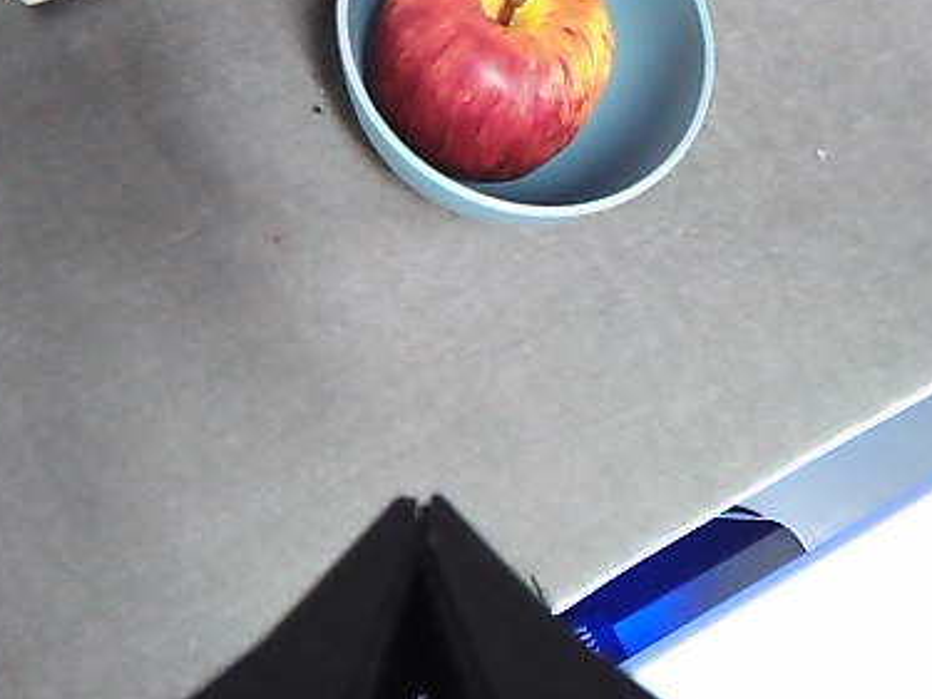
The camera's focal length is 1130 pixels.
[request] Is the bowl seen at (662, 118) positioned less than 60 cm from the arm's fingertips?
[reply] Yes
